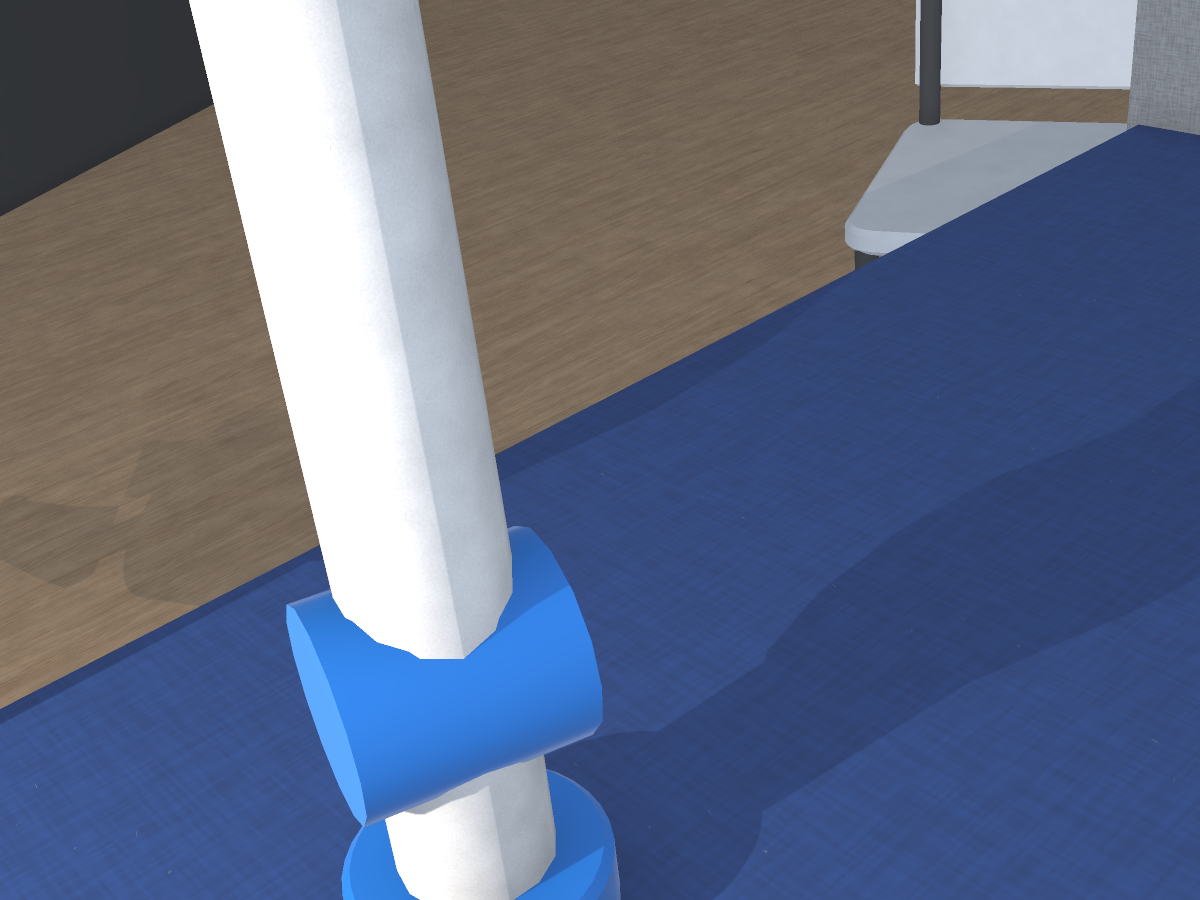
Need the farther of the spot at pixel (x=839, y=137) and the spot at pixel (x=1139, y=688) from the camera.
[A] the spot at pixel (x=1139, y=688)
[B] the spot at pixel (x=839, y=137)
B
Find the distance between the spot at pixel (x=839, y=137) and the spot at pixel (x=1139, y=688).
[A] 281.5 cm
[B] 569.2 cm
A
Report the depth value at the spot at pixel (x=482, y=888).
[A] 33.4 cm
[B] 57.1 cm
B
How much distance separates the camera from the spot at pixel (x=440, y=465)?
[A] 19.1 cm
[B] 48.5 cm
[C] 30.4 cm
B
